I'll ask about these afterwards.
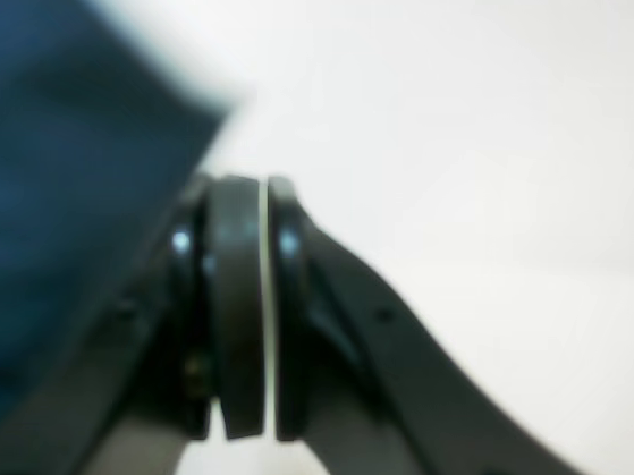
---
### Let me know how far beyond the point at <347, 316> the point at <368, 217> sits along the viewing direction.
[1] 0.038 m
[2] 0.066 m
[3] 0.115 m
3

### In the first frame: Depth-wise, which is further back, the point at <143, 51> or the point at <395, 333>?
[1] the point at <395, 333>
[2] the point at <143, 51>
2

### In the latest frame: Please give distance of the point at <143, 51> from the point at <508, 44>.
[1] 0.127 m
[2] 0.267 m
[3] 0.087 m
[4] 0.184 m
1

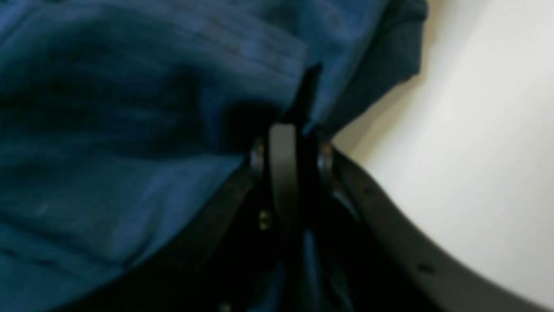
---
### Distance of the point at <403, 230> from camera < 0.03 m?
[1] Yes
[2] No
2

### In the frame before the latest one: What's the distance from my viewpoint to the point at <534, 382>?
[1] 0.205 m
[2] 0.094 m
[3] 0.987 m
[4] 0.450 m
1

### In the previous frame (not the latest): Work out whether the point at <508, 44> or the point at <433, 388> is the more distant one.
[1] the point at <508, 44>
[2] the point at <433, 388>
1

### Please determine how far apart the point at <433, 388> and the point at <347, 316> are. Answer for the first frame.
0.017 m

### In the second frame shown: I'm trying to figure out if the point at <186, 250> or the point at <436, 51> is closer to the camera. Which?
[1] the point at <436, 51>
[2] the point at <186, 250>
2

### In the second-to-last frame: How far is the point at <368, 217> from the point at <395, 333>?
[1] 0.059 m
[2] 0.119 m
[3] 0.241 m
2

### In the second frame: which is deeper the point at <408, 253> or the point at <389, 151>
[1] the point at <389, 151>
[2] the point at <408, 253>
1

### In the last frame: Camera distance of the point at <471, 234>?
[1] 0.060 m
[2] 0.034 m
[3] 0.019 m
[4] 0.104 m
4

